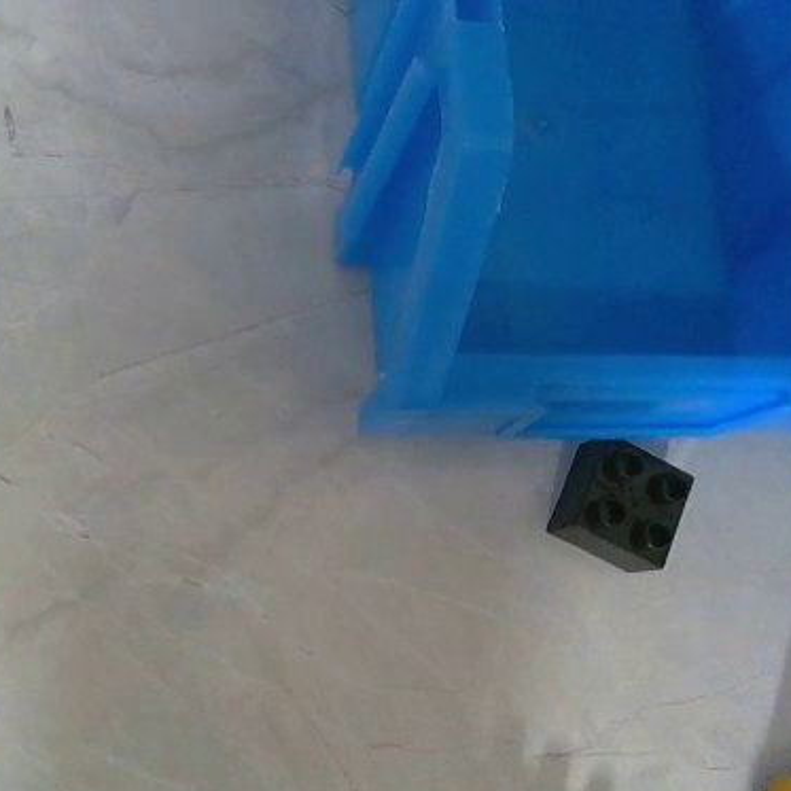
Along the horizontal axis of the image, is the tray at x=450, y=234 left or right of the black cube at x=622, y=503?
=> left
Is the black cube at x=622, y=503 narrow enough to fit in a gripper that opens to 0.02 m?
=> No
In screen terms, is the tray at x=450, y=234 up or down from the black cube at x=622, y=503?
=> up
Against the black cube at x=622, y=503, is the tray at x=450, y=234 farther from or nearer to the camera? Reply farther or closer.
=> closer
